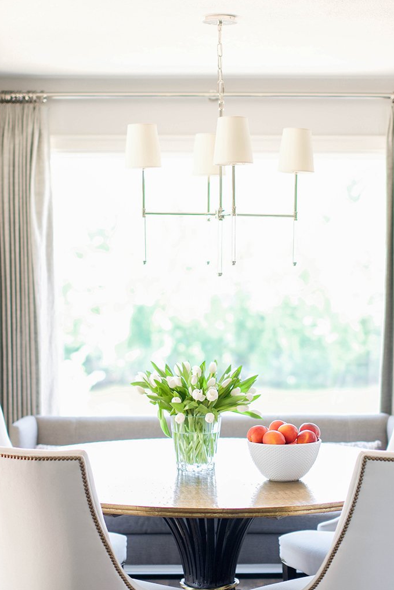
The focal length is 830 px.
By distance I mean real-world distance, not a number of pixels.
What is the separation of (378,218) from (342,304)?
688mm

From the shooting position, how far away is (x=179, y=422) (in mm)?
2846

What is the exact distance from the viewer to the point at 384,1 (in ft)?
10.5

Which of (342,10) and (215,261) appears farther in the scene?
(215,261)

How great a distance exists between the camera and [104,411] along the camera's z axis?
5.31m

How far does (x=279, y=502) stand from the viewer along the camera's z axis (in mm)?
2487

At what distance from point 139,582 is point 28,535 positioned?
0.43 metres

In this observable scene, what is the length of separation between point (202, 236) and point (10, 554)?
11.5ft

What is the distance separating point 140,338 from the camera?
18.3 feet

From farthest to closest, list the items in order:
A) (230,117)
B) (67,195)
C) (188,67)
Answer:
(67,195) > (188,67) > (230,117)

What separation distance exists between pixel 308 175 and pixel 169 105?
40.0 inches

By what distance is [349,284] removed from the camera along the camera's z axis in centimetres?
555

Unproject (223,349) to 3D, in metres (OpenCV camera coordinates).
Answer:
(0.19, 0.39, 5.87)

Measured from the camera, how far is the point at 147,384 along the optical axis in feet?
9.80

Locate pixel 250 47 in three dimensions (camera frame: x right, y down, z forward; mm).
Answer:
(251, -1162, 3901)

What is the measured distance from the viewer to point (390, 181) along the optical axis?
455 cm

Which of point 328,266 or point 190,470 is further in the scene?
point 328,266

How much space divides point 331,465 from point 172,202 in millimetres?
2750

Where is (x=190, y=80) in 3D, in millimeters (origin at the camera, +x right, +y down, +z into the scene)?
(-35, -1186, 4582)

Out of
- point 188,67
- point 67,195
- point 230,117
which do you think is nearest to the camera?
point 230,117

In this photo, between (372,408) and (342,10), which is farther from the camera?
(372,408)

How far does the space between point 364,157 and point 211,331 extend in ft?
5.73

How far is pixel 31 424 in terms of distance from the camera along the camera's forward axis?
4266mm
